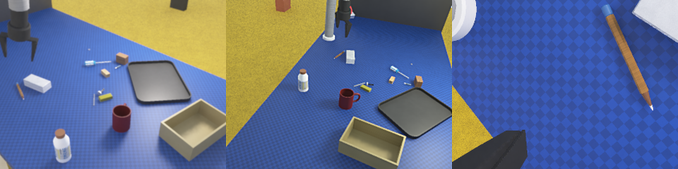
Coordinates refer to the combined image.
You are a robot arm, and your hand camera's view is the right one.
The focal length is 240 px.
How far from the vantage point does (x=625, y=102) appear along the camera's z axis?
0.898 ft

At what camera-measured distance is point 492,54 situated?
0.342 metres

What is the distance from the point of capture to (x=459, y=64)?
367mm

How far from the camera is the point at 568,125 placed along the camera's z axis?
1.018ft

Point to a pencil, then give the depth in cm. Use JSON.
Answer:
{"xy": [627, 53], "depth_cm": 25.3}

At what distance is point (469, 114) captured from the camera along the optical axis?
1.271 metres
